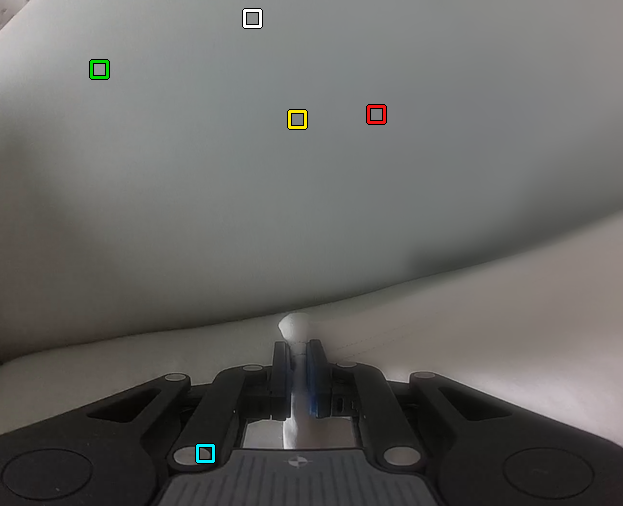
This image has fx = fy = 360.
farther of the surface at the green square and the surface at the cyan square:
the surface at the green square
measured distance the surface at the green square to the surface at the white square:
4.5 inches
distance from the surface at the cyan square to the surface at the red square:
7.8 inches
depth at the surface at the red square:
8.0 inches
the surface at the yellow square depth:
8.2 inches
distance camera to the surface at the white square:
7.5 inches
